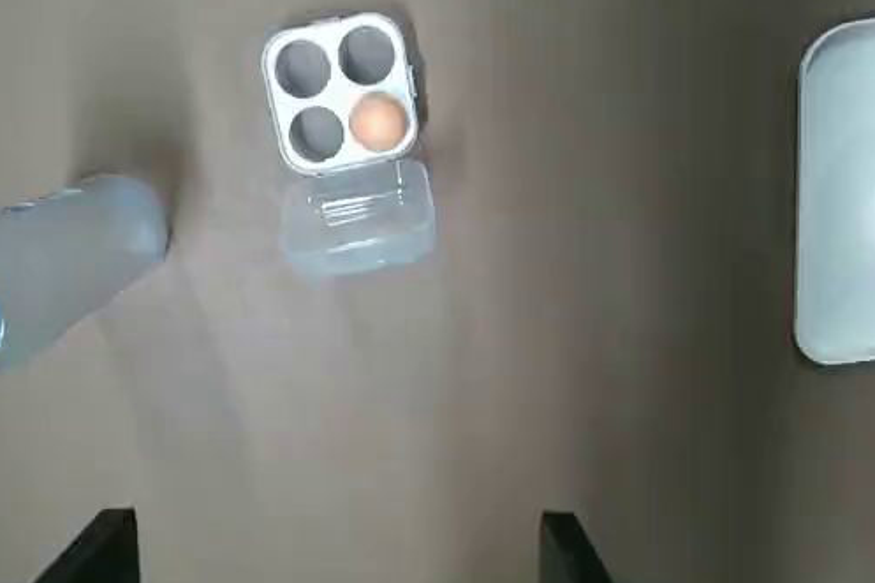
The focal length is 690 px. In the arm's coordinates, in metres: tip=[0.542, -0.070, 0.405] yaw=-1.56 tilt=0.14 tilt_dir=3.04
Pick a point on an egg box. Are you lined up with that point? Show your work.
Egg box: pixel (324, 66)
Spot straight below the gripper: (380, 262)
Gap right in the picture ≈ -0.043 m
Gap up in the picture ≈ 0.126 m
Picture right, in the arm's axes = (cos(yaw), sin(yaw)) = (cos(-1.56), sin(-1.56)) = (0.011, -1.000)
Picture up, in the arm's axes = (-sin(yaw), cos(yaw)) = (1.000, 0.011)
Move = gap right × picture right + gap up × picture up = -0.043 × (0.011, -1.000) + 0.126 × (1.000, 0.011) = (0.126, 0.044) m
New position = tip + move = (0.542, -0.070) + (0.126, 0.044) = (0.668, -0.026) m
Length of the move = √(0.126² + 0.044²) = 0.133 m
Lined up (within 0.02 m)? 0.133 ≥ 0.02, so no
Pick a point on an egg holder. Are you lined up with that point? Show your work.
Egg holder: pixel (360, 215)
Spot straight below the gripper: (380, 262)
Gap right in the picture ≈ -0.018 m
Gap up in the picture ≈ 0.018 m
Picture right, in the arm's axes = (cos(yaw), sin(yaw)) = (cos(-1.56), sin(-1.56)) = (0.011, -1.000)
Picture up, in the arm's axes = (-sin(yaw), cos(yaw)) = (1.000, 0.011)
Move = gap right × picture right + gap up × picture up = -0.018 × (0.011, -1.000) + 0.018 × (1.000, 0.011) = (0.018, 0.018) m
New position = tip + move = (0.542, -0.070) + (0.018, 0.018) = (0.560, -0.052) m
Length of the move = √(0.018² + 0.018²) = 0.025 m
Lined up (within 0.02 m)? 0.025 ≥ 0.02, so no
